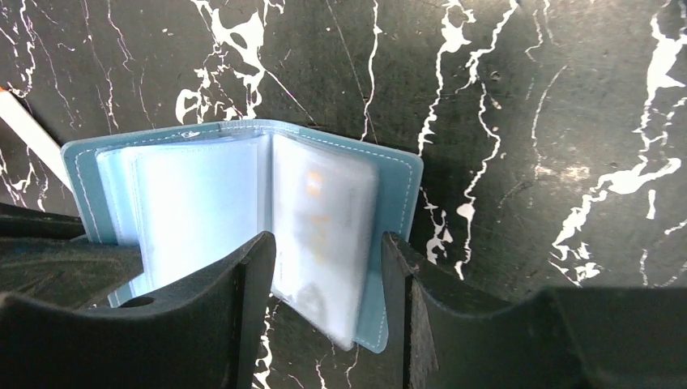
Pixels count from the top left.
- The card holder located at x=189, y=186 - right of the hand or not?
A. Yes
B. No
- B
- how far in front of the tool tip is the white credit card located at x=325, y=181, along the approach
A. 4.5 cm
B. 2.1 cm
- B
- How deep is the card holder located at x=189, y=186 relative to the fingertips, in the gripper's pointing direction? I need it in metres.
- 0.018 m
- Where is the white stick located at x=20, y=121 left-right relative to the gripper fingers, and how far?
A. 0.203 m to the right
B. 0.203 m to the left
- B
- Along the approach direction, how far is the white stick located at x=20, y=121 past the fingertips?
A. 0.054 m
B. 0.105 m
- B
